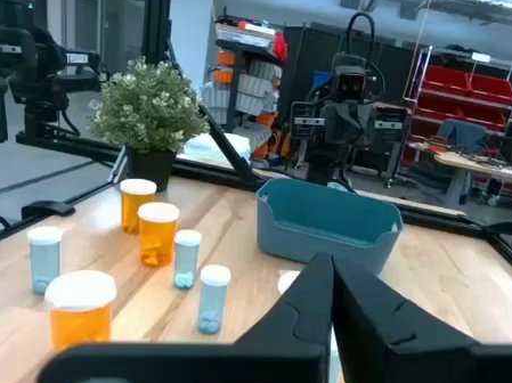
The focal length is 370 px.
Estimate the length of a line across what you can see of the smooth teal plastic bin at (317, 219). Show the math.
Actual size ≈ 18.1 cm
Edges: (258, 210), (393, 244)
Size in pixels = √((393 − 258)² + (244 − 210)²) = 139 px
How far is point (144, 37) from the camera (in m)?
0.68
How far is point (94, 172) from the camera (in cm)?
78.9
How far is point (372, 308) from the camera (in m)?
0.07
